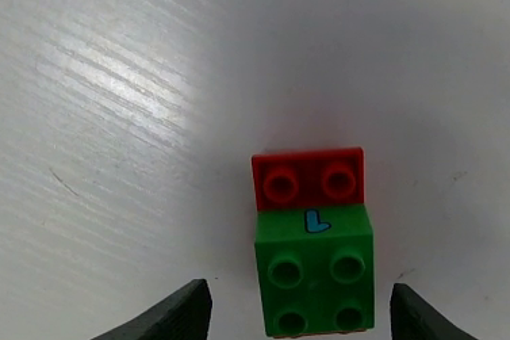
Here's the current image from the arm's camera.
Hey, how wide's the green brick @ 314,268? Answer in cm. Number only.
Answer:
3.0
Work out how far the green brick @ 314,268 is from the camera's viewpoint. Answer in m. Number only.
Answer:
0.140
